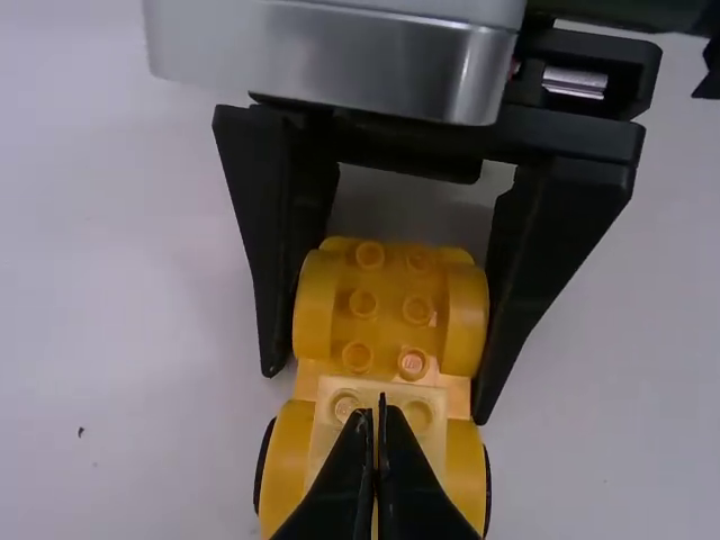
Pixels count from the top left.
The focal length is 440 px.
**Report the point-to-point distance between the point at 71,32 and the point at 662,230. [cm] Tell me briefly.**
Estimated: 27.8 cm.

**Give me the range from the camera to the point at 694,363. [cm] Answer in a sentence.**
Its depth is about 15.2 cm.

**Relative to the camera, is the point at 71,32 nearer than the point at 350,46? Return a boolean.**
False

**I want to know how far the point at 662,230 is from the camera. [cm] Tell me briefly.**
Somewhere near 17.3 cm.

**Please give distance of the point at 631,225 from the point at 694,363. [cm] Answer in a sentence.**
It comes to 5.6 cm.

**Find the distance between the point at 54,415 and the camera. [cm] Answer in a sentence.**
It's about 14.1 cm away.

